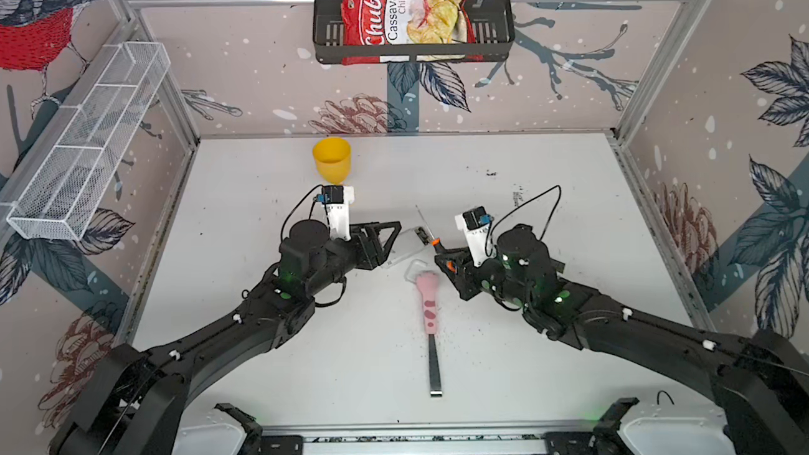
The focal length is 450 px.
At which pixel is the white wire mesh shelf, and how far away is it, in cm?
(123, 76), 91.9 cm
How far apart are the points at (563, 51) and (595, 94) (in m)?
0.179
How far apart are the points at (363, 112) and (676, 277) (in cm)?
83.4
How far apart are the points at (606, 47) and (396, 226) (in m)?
0.710
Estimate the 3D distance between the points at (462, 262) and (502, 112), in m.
0.603
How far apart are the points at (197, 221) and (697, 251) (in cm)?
112.8
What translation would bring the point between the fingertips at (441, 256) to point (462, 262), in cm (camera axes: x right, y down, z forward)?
2.5, -0.5, -8.3
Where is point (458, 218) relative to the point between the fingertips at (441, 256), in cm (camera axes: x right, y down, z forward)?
1.8, -7.7, -8.0
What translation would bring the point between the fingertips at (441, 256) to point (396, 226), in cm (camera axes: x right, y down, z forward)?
-8.5, -6.2, -6.0
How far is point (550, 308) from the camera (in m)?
0.629
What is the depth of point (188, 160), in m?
1.261
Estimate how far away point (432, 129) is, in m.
1.274
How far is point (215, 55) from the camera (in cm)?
109.0
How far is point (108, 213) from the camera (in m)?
0.930
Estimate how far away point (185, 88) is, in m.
1.152
